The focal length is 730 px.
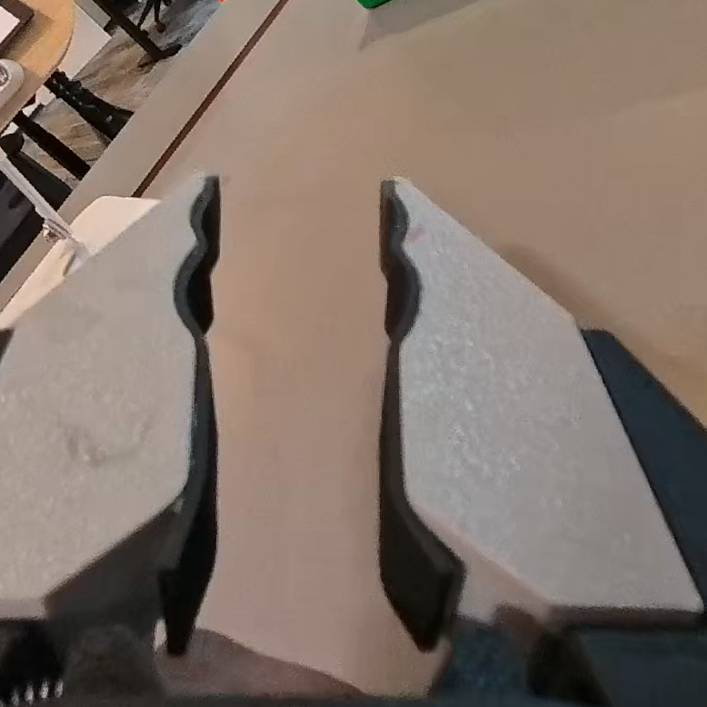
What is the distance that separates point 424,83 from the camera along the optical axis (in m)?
0.318

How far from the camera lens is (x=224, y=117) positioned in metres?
0.471

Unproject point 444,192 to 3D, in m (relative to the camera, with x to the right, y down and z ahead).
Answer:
(0.032, -0.060, 0.262)

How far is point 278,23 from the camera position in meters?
0.515

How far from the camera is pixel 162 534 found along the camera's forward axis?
7.1cm

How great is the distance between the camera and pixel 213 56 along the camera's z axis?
0.580 m

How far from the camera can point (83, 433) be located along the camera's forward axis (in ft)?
0.260

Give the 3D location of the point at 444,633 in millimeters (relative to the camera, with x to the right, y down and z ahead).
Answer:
(9, 27, 79)

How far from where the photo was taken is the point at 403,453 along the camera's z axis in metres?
0.080

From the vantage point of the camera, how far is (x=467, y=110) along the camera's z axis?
28.2 cm

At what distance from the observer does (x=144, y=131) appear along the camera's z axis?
59.1cm
